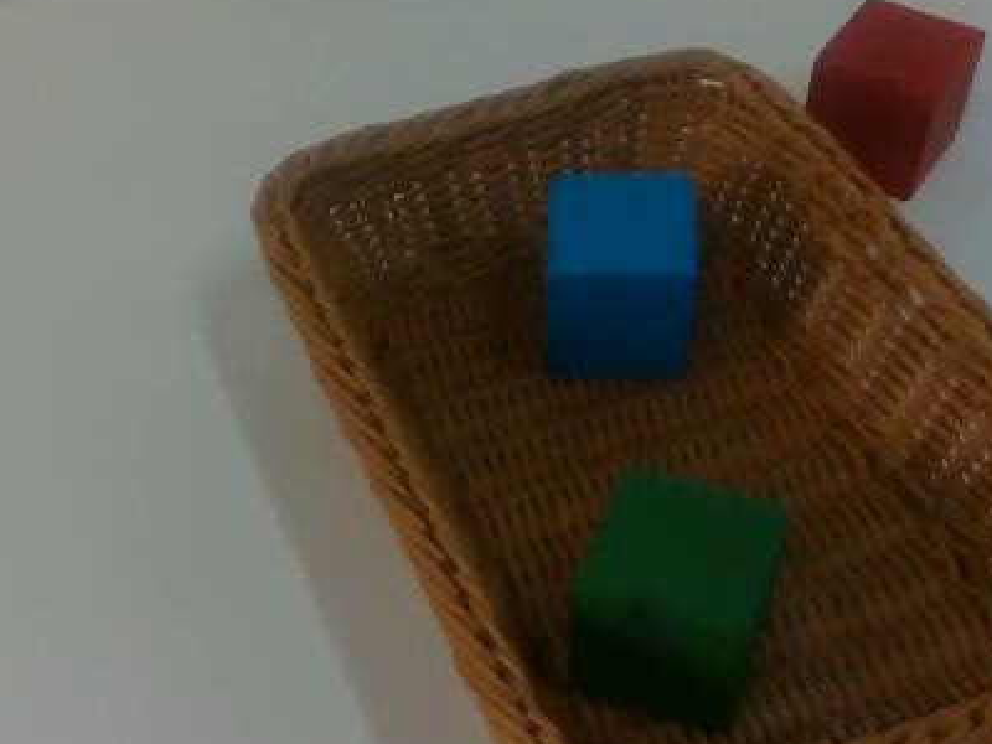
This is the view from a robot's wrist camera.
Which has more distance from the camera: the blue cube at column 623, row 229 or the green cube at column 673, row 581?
the blue cube

